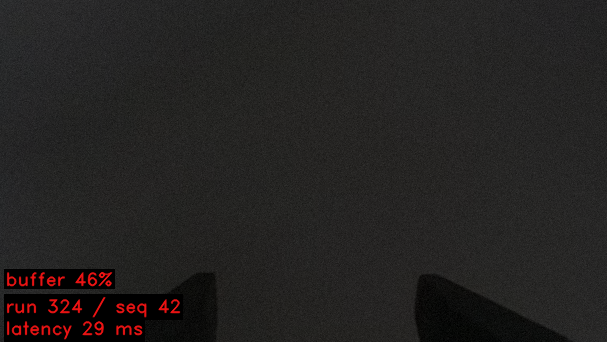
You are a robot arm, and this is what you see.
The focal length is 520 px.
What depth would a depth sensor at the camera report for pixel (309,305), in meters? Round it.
about 0.21 meters
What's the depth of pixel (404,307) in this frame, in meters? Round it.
about 0.21 meters
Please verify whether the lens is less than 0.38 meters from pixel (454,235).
yes
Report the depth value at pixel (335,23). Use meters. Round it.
about 0.26 meters
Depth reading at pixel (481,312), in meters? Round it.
about 0.09 meters
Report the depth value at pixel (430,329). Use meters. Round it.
about 0.10 meters
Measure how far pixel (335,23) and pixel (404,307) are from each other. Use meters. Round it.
about 0.14 meters
